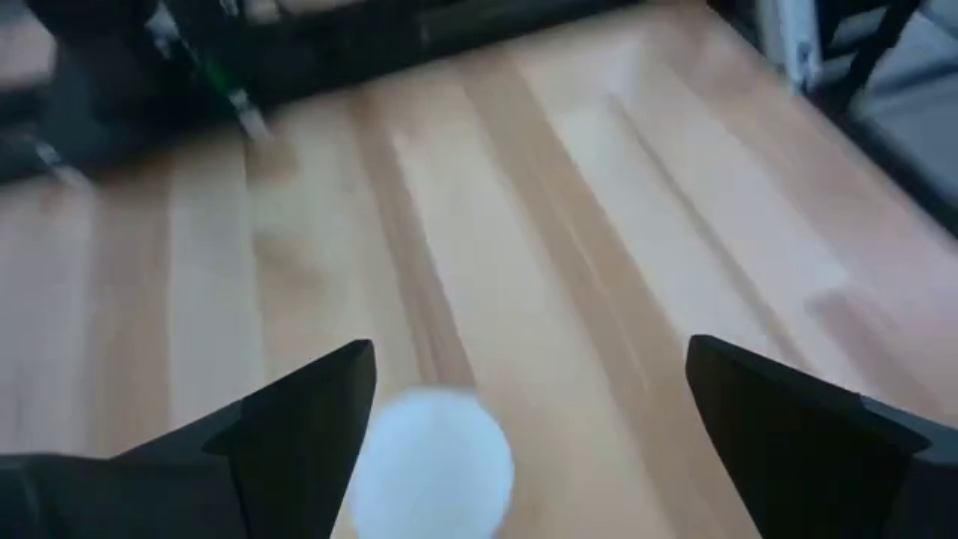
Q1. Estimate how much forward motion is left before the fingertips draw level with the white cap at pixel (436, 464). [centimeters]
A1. 1.8 centimeters in the pointing direction.

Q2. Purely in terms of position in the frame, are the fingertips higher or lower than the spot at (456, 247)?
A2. The fingertips are lower in the frame.

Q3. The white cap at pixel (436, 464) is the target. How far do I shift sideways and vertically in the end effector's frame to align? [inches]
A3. The gripper should go 0.9 inches to the left and 1.8 inches down.

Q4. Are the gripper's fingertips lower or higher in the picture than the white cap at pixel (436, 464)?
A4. In the picture, the gripper's fingertips appear higher than the white cap at pixel (436, 464).

